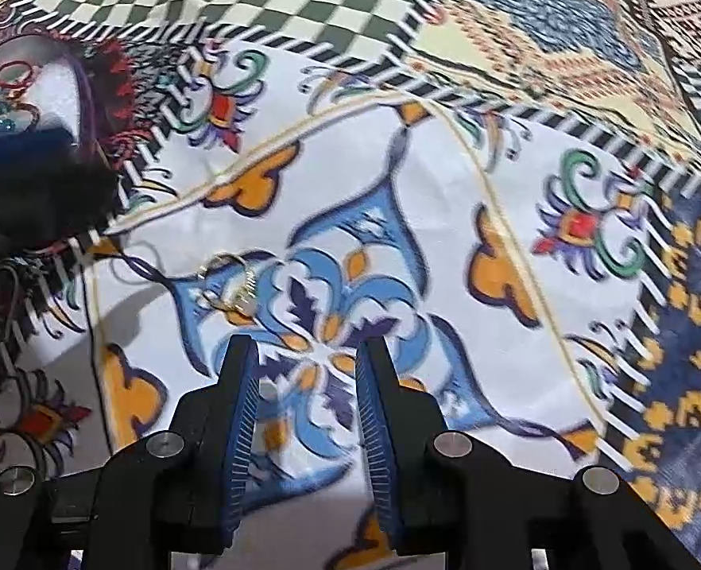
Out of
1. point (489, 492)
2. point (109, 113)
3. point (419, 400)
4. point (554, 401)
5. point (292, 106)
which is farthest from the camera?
point (109, 113)

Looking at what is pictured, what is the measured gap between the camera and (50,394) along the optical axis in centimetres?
14.1

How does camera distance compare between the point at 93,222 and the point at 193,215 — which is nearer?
the point at 93,222

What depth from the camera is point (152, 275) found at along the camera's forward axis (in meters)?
0.164

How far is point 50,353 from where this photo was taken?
0.148 meters

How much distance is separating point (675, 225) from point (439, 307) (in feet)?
0.322

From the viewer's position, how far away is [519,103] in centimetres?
16.7

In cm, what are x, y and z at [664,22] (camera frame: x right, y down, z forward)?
(29.2, -22.2, 32.9)

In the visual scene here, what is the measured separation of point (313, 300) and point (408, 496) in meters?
0.095

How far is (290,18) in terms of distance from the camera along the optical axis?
182mm

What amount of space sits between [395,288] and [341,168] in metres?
0.044

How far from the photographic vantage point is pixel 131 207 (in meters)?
0.175

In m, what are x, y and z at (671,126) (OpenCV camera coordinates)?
(0.157, -0.070, 0.190)

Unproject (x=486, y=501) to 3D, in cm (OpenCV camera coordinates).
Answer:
(2.1, 3.3, 6.8)

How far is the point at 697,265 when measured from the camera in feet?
0.486

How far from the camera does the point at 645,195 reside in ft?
0.515

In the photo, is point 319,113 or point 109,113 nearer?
point 319,113

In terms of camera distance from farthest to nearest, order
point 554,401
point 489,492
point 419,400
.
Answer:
point 554,401 → point 419,400 → point 489,492

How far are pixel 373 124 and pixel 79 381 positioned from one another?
133 millimetres

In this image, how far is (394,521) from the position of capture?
7.2cm

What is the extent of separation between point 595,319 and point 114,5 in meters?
0.275

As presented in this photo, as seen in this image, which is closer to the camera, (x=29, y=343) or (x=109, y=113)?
(x=29, y=343)

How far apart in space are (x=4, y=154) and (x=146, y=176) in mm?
75
